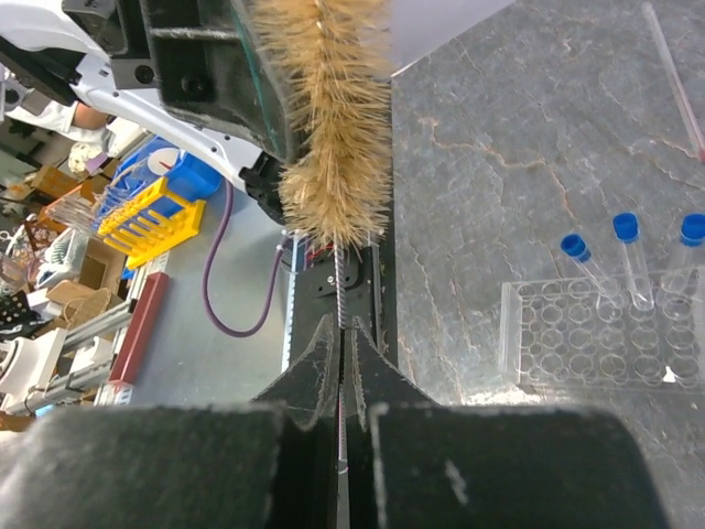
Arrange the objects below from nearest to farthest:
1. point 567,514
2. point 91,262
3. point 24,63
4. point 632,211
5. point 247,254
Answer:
point 567,514 → point 632,211 → point 24,63 → point 247,254 → point 91,262

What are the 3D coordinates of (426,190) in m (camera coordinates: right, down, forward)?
(0.088, -0.087, 0.499)

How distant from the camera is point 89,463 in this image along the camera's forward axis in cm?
3.1

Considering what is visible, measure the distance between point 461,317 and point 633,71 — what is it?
28.6 cm

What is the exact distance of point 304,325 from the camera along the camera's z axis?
20.26 inches

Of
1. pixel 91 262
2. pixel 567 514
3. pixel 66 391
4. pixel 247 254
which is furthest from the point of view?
pixel 91 262

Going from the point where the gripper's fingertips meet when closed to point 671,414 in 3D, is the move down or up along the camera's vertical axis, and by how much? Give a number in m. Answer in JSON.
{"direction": "down", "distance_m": 0.076}

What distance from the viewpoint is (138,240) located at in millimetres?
871

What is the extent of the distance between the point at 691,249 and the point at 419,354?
0.229m

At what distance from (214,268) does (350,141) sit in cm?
65.1

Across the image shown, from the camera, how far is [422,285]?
1.453ft

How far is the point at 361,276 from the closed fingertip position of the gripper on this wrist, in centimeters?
34.8

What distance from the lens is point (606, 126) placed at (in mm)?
395

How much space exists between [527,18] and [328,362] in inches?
22.91

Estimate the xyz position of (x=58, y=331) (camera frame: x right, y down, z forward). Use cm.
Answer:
(-62.2, 14.0, 90.9)

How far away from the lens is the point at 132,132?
4.049 feet

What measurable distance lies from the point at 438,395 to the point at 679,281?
20.2cm

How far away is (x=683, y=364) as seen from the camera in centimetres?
28.2

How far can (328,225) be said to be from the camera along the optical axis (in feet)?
0.336

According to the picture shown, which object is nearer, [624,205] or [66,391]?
[624,205]

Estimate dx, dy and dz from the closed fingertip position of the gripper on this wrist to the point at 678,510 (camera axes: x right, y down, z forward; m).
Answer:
(0.198, 0.126, 0.107)

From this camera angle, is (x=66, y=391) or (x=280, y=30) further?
(x=66, y=391)

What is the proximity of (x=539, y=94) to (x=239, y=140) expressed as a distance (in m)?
0.323

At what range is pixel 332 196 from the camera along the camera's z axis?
100mm

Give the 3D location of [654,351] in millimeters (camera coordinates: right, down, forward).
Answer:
(211, 59, 296)

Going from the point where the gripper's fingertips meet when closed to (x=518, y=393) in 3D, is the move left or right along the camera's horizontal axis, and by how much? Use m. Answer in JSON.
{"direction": "right", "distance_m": 0.135}

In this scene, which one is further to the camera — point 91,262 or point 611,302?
point 91,262
